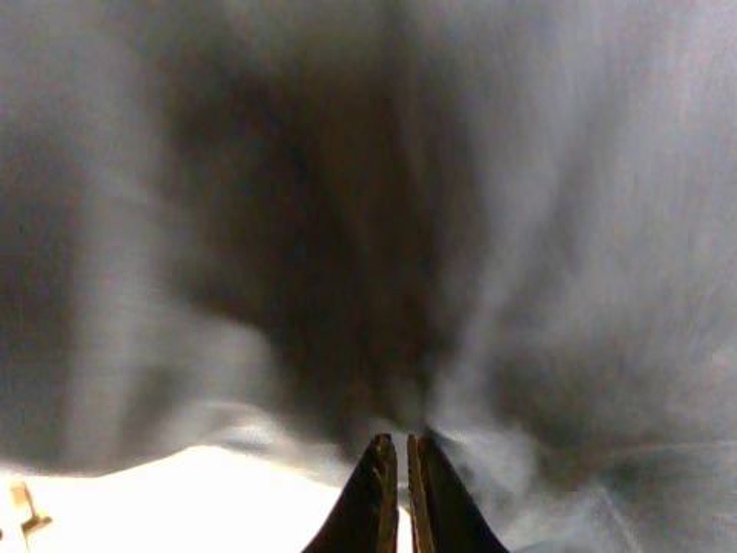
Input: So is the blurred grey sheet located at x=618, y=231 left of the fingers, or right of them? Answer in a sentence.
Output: The blurred grey sheet located at x=618, y=231 is positioned to the gripper's right.
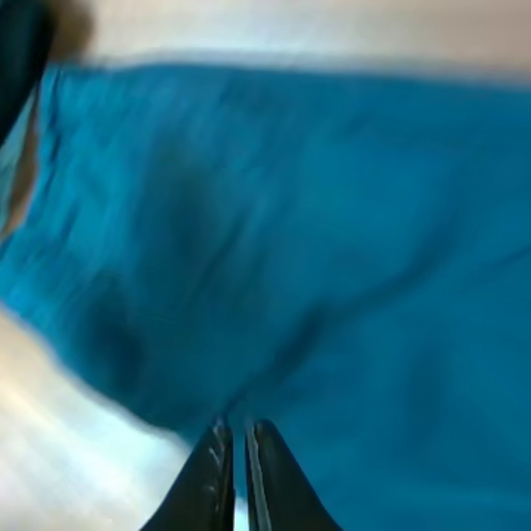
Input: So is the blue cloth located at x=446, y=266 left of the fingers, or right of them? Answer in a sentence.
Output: The blue cloth located at x=446, y=266 is positioned to the gripper's right.
